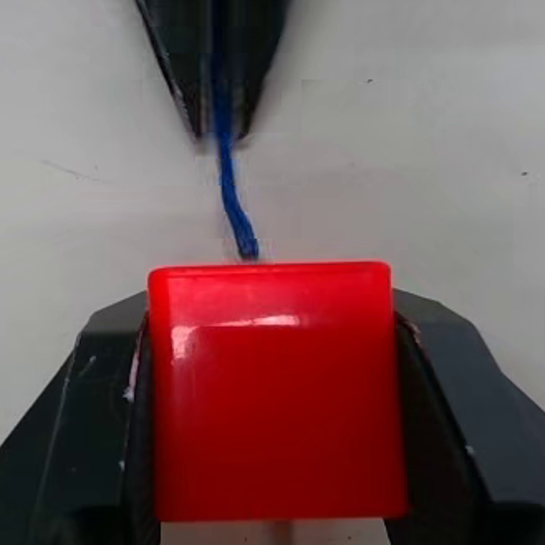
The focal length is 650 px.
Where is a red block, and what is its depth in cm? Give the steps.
Location: (274, 363)
Edges: (274, 266), (281, 518)
Apparent span = sqrt((281 - 274)**2 + (518 - 266)**2) = 252 px
True span ~ 2.9 cm
Distance from the camera = focal length * true span / apparent span = 650 * 2.9 / 252 = 7.5 cm
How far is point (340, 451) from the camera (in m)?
0.075
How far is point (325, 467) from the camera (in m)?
0.075
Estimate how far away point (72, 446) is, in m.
0.063
